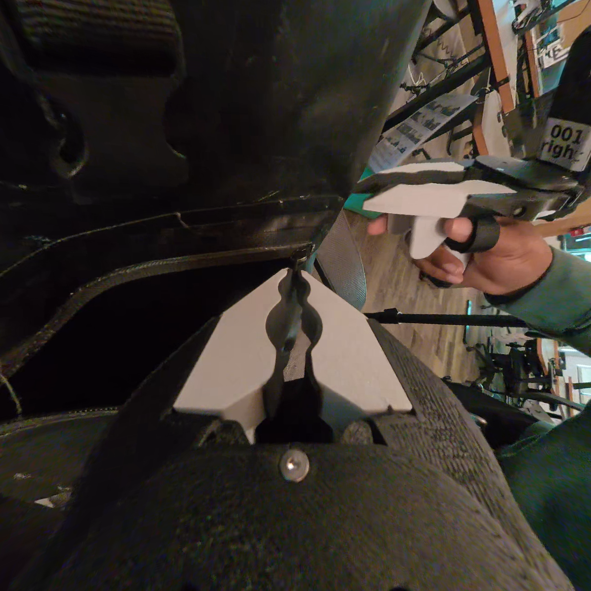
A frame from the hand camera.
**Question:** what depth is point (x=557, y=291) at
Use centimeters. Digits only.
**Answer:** 22.3

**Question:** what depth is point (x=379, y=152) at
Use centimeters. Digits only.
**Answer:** 126.2

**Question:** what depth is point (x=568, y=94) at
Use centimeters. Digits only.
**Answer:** 16.8

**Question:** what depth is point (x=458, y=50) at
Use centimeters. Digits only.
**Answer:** 344.8

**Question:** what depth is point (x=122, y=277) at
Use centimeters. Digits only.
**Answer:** 12.6

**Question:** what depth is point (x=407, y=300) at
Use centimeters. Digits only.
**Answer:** 203.7

